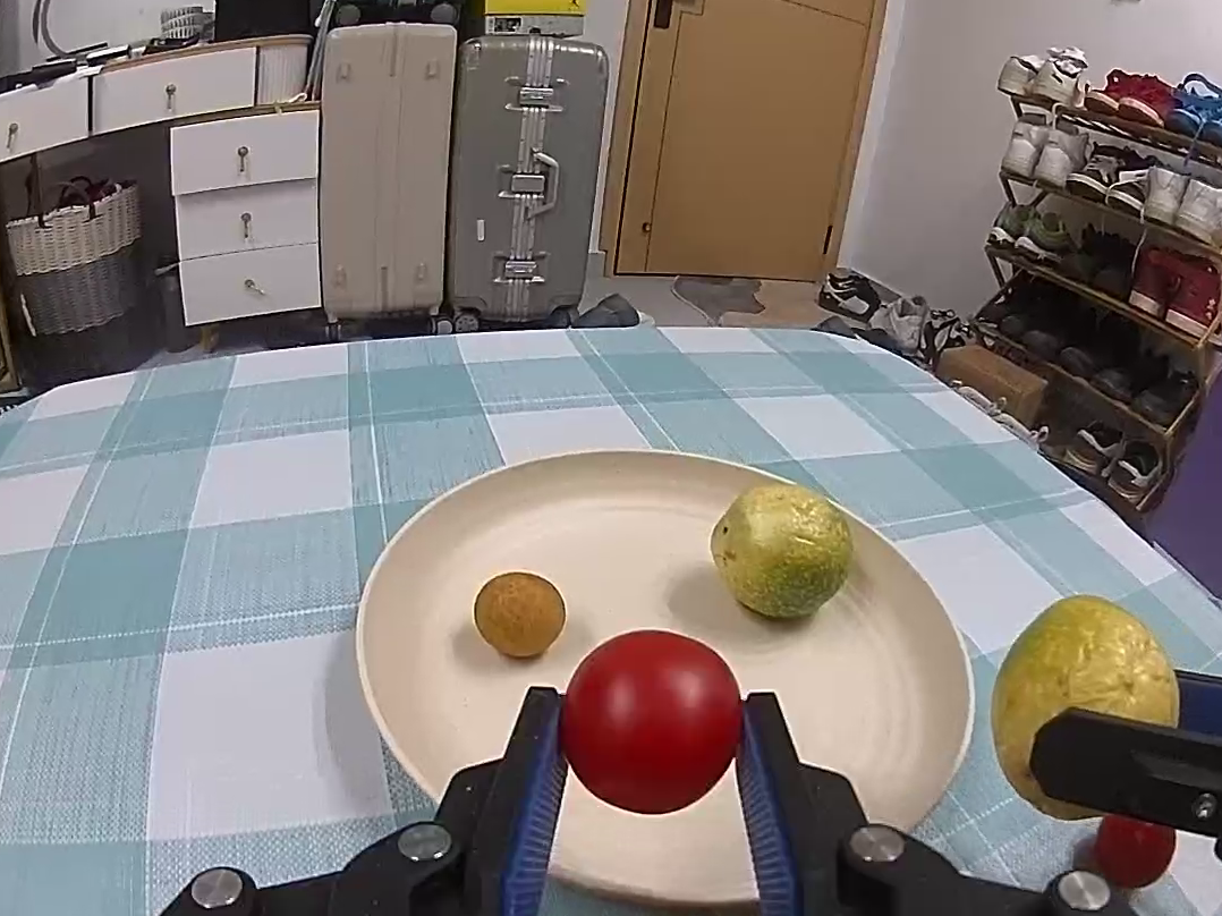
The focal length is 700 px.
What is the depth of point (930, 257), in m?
2.269
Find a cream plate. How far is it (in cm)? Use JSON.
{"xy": [868, 680], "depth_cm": 26.8}
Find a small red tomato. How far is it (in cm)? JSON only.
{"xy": [654, 701], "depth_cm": 11.1}
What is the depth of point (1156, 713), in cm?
9.5
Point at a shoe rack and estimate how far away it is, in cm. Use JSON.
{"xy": [1113, 128], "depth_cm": 128.9}
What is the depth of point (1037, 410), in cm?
166.3
